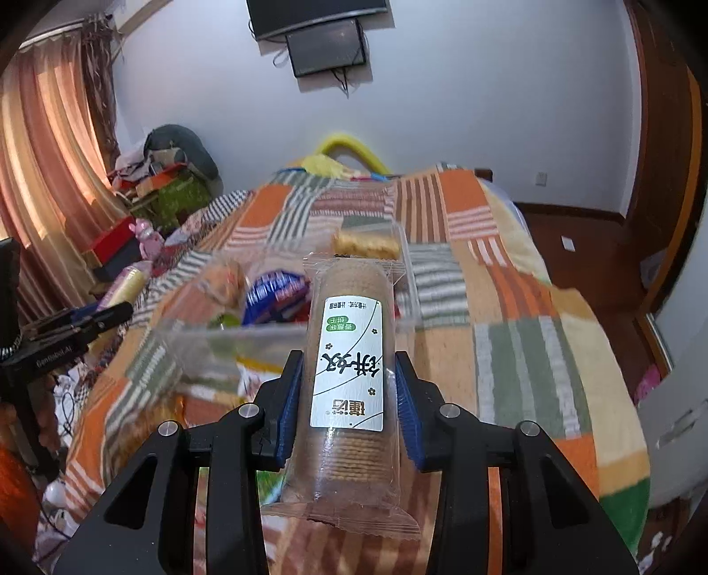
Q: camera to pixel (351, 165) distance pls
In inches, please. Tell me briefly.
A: Roughly 59.4 inches.
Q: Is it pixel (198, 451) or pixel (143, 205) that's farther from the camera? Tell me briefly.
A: It would be pixel (143, 205).
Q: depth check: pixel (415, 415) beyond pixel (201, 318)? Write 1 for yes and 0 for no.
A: 0
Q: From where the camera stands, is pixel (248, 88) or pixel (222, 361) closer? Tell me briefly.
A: Pretty sure it's pixel (222, 361).
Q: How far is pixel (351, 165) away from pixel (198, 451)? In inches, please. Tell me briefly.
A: Looks like 65.4 inches.
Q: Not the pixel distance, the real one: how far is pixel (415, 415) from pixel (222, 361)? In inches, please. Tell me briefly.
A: Approximately 8.6 inches.
